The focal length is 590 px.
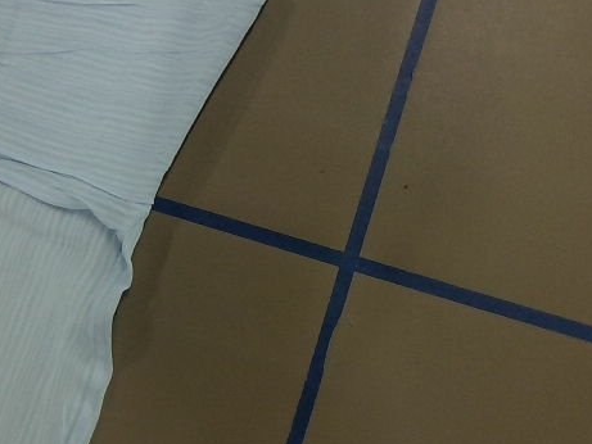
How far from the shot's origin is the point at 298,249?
38.6 centimetres

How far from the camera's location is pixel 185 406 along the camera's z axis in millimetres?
379

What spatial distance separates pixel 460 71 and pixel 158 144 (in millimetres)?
202

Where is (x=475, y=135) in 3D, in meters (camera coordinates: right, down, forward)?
(0.115, -0.056, 0.389)

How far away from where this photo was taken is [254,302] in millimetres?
384

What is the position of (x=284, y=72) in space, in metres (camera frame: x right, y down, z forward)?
(-0.008, -0.100, 0.394)

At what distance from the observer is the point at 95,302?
0.380 m

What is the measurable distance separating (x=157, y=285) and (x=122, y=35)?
0.172 m

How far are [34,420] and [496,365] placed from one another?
0.298 metres

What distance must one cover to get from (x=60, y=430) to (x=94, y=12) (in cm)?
28.1

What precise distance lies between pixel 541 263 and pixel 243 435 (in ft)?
0.711

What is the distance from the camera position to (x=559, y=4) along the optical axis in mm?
394

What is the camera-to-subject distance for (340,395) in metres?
0.379

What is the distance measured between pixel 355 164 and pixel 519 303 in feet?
0.440

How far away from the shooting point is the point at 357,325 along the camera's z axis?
38.2 cm

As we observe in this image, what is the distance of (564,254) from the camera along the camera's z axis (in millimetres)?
383

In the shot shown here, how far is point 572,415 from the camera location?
37.6cm

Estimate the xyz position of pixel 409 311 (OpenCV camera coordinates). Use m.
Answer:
(0.071, 0.056, 0.382)
